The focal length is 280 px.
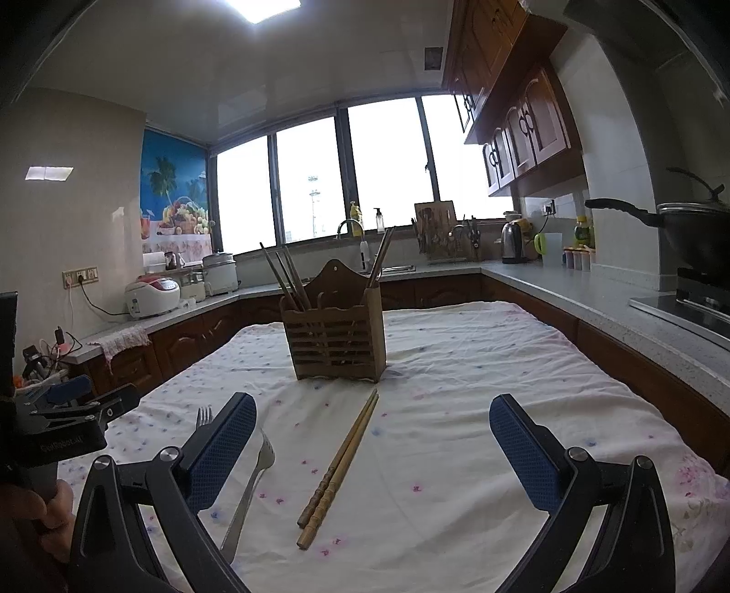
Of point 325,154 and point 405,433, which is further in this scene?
point 325,154

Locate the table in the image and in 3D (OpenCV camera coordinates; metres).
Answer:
[478, 365], at (0.159, 0.080, 0.389)

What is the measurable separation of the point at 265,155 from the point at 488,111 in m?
1.833

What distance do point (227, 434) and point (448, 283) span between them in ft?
4.712

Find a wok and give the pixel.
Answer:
(693, 233)

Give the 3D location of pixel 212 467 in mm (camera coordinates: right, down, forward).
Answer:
(-48, 47, 65)

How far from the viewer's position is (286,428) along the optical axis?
294 mm

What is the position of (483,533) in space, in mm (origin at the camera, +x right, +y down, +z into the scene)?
(75, 146, 131)

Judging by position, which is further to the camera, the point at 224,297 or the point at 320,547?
the point at 224,297

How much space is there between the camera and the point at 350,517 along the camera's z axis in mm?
165

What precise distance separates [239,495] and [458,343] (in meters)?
0.421

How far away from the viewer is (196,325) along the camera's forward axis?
1.201m

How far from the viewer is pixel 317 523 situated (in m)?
0.158

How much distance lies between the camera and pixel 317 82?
1520 millimetres

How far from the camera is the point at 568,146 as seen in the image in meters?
0.665

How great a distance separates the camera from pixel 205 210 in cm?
209.8

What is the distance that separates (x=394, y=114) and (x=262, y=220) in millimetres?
1455

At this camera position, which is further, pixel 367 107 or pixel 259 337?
pixel 367 107

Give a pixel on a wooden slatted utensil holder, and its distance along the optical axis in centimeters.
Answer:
(335,340), 39.6 centimeters

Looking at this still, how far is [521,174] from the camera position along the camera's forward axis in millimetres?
1183
